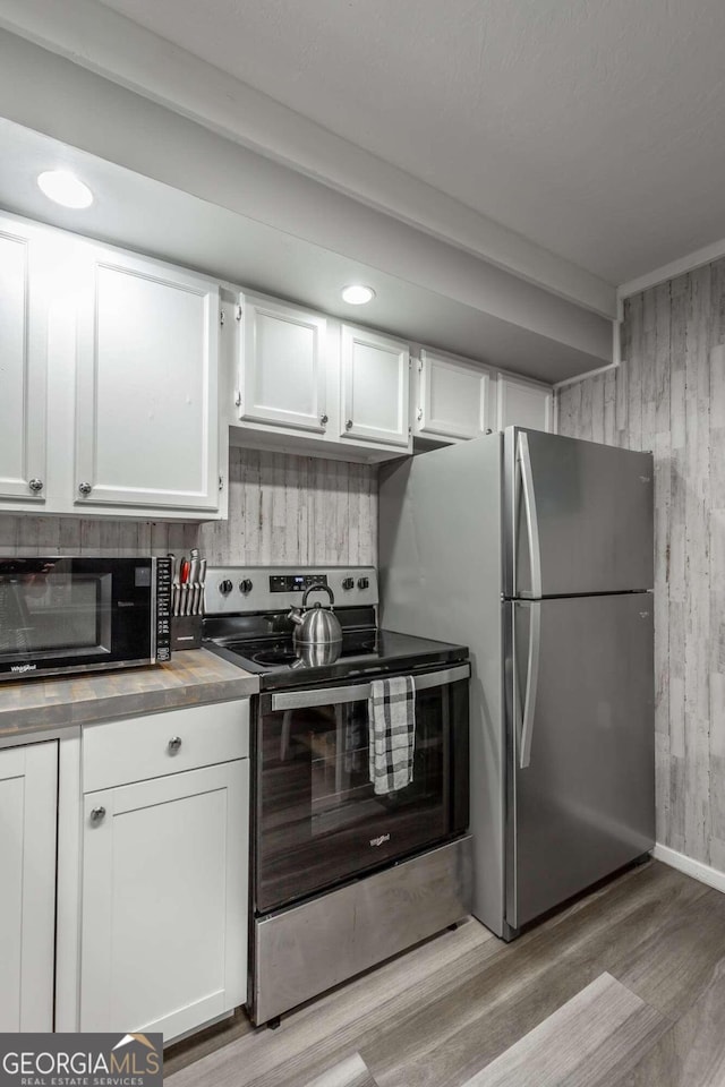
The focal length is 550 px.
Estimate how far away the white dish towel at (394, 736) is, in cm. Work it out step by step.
Edge pixels: (391, 678), (391, 794)
Real size ~ 36.4 cm
Size in pixels = 794 - 678 = 116 px
Depth = focal length * real size / size in pixels = 550 * 36.4 / 116 = 172.6 cm
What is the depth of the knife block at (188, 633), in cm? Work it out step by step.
Edge pixels: (186, 615), (186, 650)
Real size ~ 12.2 cm
Size in pixels = 650 - 615 = 35 px
Depth = focal length * real size / size in pixels = 550 * 12.2 / 35 = 191.7 cm
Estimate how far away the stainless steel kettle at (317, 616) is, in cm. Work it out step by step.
Edge pixels: (315, 582), (315, 645)
Real size ~ 22.4 cm
Size in pixels = 645 - 582 = 63 px
Depth = focal length * real size / size in pixels = 550 * 22.4 / 63 = 195.6 cm
